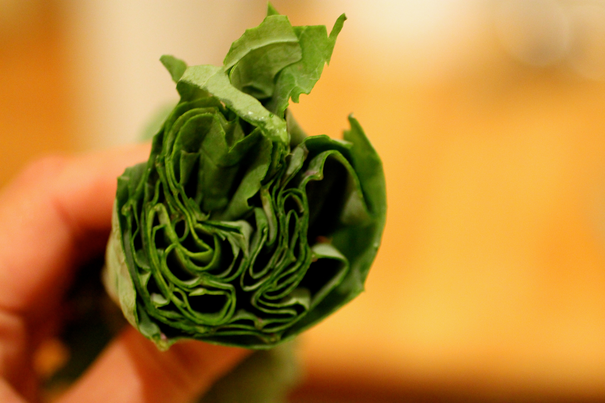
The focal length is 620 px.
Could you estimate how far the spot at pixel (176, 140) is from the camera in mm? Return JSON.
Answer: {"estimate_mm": 109}
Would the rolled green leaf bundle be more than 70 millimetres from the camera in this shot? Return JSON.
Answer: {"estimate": true}
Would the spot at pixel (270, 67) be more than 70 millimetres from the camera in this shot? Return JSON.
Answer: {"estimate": true}
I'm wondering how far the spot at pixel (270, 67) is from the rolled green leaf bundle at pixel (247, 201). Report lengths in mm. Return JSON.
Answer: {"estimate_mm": 25}
